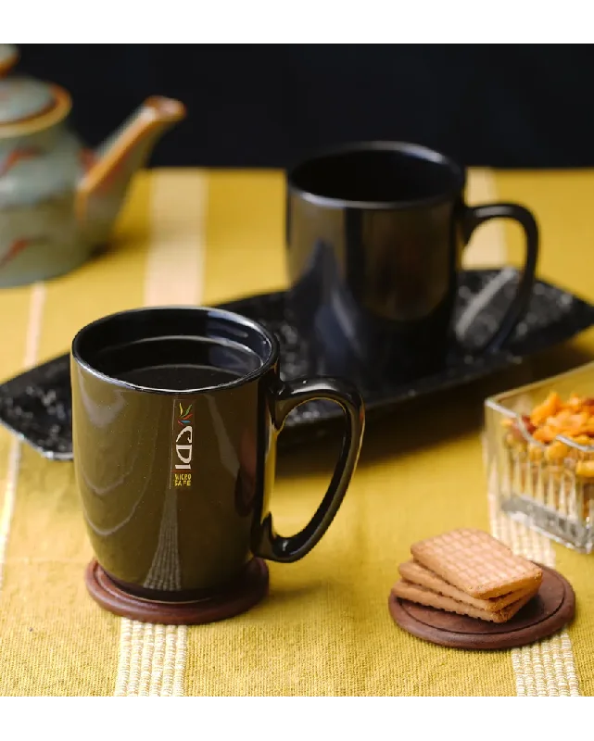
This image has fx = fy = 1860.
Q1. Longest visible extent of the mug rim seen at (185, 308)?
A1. Somewhere around 92 mm.

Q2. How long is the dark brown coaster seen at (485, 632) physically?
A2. Probably 76 mm.

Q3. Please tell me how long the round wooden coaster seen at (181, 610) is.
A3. Around 77 mm long.

